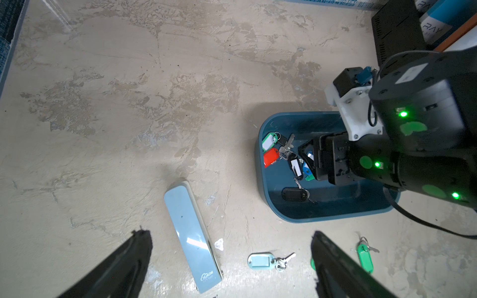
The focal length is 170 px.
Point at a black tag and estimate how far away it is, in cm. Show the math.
Position in the image: (292, 195)
Opposite edges: (281, 194), (309, 194)
Apparent size = 309 - 281 = 28 px
Actual size ~ 5.2 cm
Depth = focal length * actual size / apparent size = 170 * 5.2 / 28 = 31.6 cm
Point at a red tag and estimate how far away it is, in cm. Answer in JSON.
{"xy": [270, 156], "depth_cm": 32.3}
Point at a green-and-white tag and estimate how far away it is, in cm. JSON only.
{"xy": [269, 141], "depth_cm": 32.6}
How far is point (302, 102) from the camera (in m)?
0.369
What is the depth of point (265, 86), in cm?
36.6
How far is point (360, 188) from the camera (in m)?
0.340
